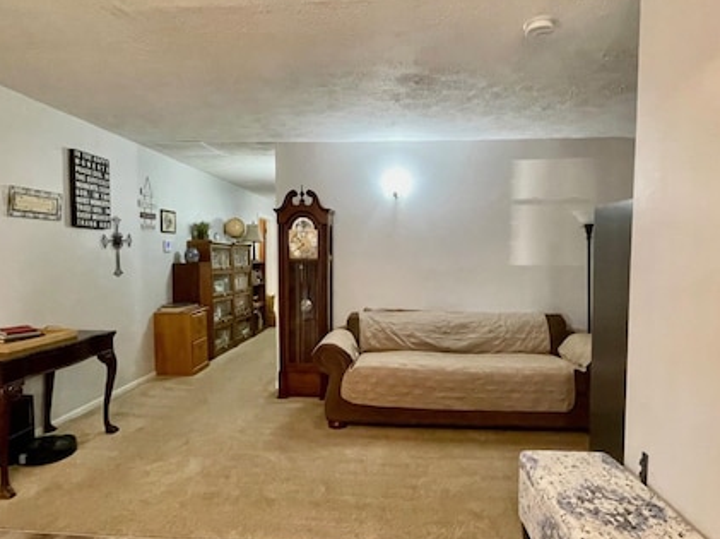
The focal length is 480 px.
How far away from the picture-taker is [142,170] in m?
4.99

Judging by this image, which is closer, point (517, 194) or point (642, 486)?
point (642, 486)

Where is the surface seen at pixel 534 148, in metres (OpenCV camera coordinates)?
(1.67, -1.15, 4.59)

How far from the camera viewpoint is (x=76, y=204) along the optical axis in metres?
3.89

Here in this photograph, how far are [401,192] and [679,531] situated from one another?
366cm

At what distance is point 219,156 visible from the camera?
5460 millimetres

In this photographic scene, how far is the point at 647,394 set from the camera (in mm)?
1823

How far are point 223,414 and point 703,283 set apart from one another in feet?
11.6

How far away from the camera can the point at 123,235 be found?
4.61 m

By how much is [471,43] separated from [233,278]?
4.97 meters

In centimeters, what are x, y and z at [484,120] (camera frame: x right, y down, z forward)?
(100, -119, 386)

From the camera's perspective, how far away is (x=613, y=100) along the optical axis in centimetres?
329

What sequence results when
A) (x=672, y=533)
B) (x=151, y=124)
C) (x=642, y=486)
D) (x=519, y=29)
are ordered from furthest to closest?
(x=151, y=124) > (x=519, y=29) > (x=642, y=486) > (x=672, y=533)

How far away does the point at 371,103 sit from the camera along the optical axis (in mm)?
3402

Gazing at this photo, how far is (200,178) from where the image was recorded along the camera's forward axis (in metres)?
6.47

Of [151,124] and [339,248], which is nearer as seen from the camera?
[151,124]

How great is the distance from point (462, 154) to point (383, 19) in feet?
8.64

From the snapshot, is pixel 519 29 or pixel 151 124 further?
pixel 151 124

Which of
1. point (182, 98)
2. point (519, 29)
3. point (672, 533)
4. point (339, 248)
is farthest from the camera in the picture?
point (339, 248)

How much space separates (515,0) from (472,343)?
114 inches

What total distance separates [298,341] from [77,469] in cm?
206

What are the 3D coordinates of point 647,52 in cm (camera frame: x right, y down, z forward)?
(110, -83, 184)

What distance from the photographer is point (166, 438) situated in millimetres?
3475
